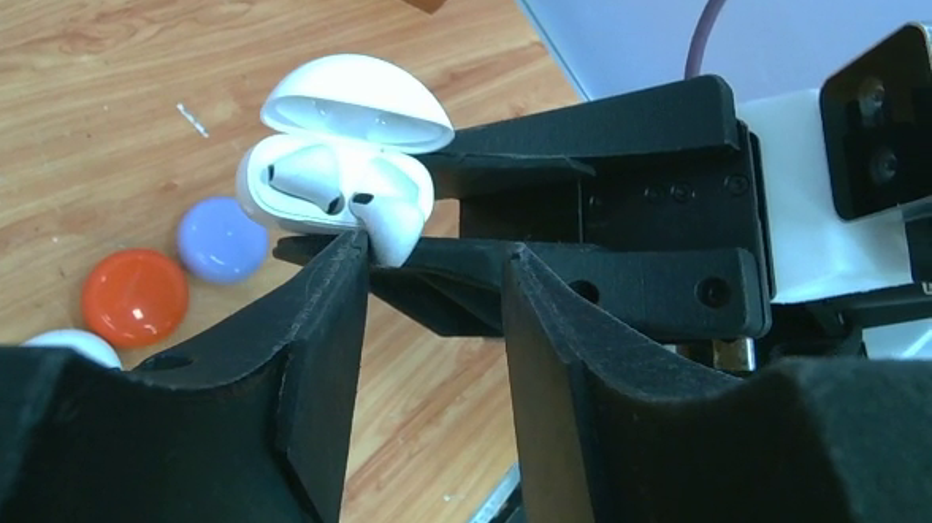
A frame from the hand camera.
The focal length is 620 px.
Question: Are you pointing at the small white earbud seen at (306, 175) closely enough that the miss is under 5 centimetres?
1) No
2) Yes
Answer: 2)

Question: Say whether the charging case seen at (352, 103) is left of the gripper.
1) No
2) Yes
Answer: 2)

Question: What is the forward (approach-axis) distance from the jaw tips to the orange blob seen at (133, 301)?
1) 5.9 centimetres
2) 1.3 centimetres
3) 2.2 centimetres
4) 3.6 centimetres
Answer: 1)

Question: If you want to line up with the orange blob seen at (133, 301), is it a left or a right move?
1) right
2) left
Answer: 2)

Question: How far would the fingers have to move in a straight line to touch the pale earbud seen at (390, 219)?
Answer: 1.3 centimetres

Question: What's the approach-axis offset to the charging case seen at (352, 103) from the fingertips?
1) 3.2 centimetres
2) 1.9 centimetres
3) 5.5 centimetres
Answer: 2)

